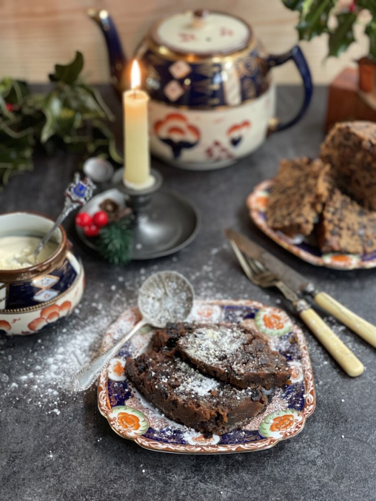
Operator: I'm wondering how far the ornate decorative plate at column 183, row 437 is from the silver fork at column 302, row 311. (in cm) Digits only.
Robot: 17.5
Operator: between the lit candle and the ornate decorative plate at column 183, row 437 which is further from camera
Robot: lit candle
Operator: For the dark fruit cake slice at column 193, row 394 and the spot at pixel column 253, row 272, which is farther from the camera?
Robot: spot at pixel column 253, row 272
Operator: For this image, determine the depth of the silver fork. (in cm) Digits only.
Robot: 78.1
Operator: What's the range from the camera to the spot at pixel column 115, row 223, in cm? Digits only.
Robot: 85.1
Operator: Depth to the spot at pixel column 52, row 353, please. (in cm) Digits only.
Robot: 75.2
